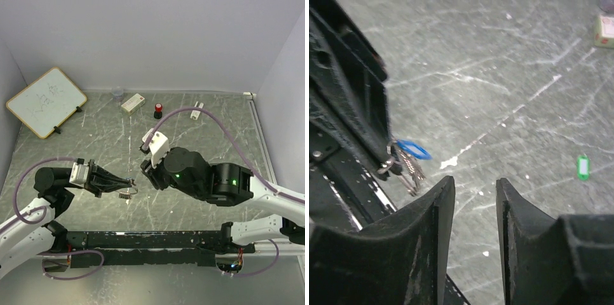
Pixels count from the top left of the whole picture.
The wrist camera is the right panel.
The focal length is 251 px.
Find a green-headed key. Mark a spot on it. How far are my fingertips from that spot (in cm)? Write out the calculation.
Where the fingertips would meet: at (480, 178), depth ≈ 14.9 cm
Green-headed key: at (583, 167), depth ≈ 49.5 cm
Forward = object depth - fingertip depth = 49.5 - 14.9 = 34.6 cm
Right of the fingertips ≈ 19.9 cm
Down from the fingertips ≈ 1.8 cm
Distance = √(forward² + right² + down²) = √(34.6² + 19.9² + 1.8²) = 40.0 cm
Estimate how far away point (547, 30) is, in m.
0.565
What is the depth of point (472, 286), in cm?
42.8
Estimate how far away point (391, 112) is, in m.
0.482
